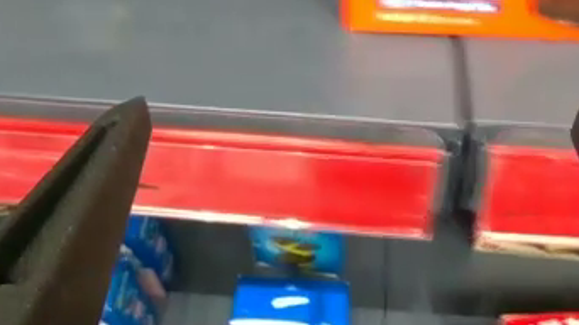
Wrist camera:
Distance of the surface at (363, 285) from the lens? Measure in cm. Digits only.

66.5

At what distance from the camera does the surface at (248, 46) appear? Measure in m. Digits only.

0.264

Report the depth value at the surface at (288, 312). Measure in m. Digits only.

0.508

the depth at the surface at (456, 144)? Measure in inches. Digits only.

9.2

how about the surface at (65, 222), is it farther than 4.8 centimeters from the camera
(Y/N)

Y

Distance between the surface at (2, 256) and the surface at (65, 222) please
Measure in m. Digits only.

0.010

